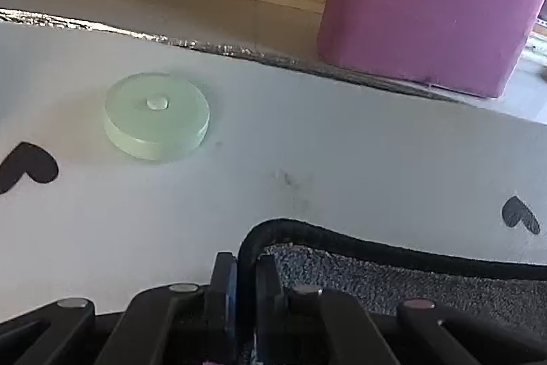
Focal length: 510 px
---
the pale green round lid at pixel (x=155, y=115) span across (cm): 5.0
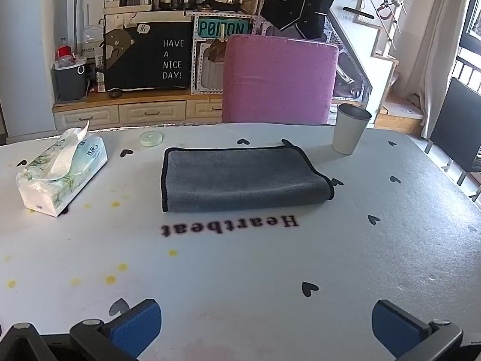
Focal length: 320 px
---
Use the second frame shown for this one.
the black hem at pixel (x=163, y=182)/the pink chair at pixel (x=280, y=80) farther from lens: pink chair
